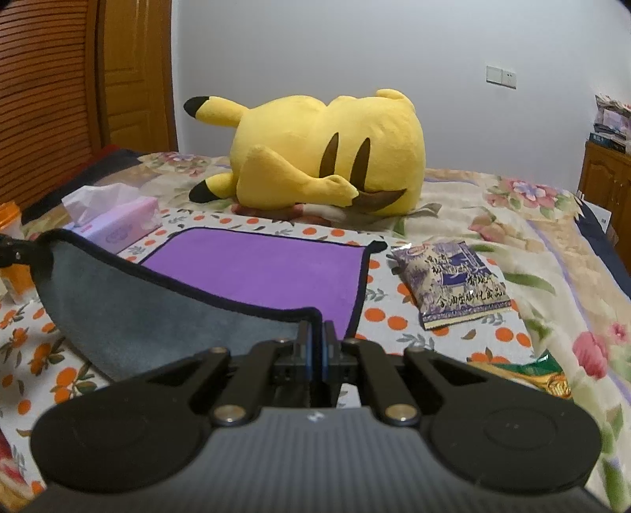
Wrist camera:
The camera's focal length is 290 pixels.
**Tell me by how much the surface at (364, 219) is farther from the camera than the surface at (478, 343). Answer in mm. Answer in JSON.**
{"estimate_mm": 282}

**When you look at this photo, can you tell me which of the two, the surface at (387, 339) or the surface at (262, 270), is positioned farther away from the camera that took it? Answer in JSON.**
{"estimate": "surface at (262, 270)"}

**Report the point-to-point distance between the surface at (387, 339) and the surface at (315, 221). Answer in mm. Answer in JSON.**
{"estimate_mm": 306}

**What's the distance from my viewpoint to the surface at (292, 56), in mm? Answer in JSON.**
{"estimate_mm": 1346}

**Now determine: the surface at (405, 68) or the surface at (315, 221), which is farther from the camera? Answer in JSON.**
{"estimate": "surface at (405, 68)"}

